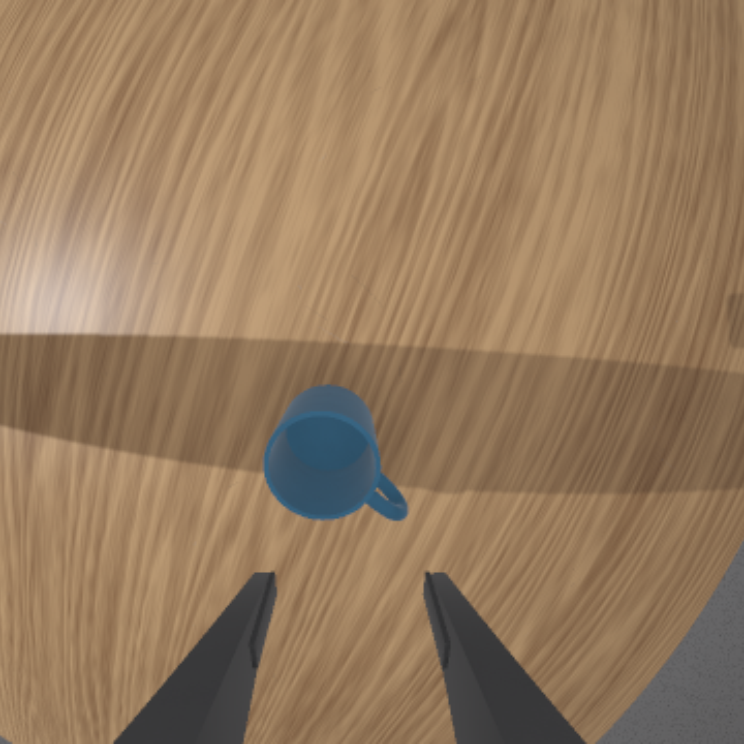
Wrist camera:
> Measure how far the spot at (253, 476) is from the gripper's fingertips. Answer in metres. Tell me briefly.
About 0.203 m straight-line.
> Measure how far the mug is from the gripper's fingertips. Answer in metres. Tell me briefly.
About 0.184 m straight-line.
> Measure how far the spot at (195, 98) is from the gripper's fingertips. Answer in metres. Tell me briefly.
About 0.334 m straight-line.
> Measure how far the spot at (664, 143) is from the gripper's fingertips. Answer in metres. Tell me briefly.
About 0.405 m straight-line.
